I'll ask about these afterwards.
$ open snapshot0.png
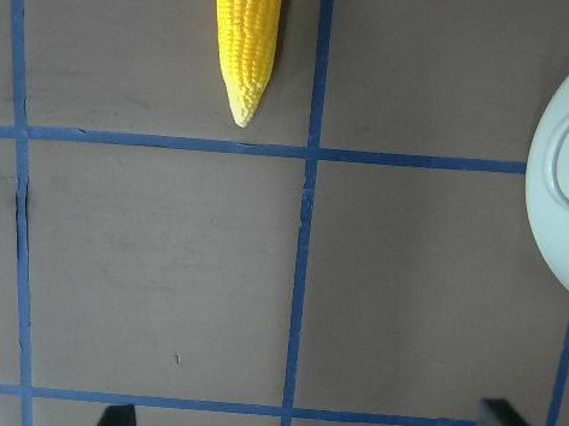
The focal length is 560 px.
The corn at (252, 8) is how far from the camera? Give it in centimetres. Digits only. 38.6
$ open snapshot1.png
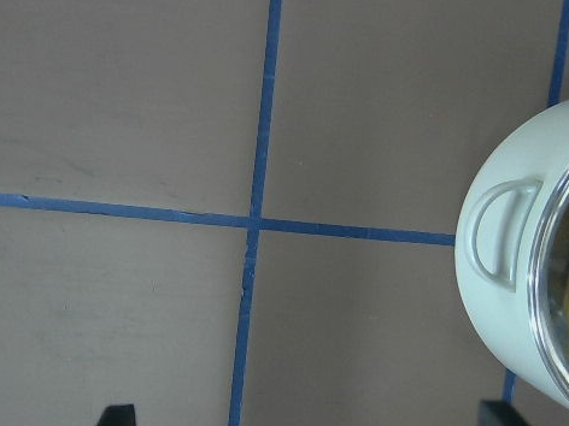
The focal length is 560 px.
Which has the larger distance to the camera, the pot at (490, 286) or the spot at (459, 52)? spot at (459, 52)
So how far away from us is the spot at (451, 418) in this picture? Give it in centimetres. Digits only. 50.0
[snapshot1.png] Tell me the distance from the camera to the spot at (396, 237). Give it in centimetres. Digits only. 47.7
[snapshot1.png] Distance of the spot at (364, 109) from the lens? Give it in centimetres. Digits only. 46.3
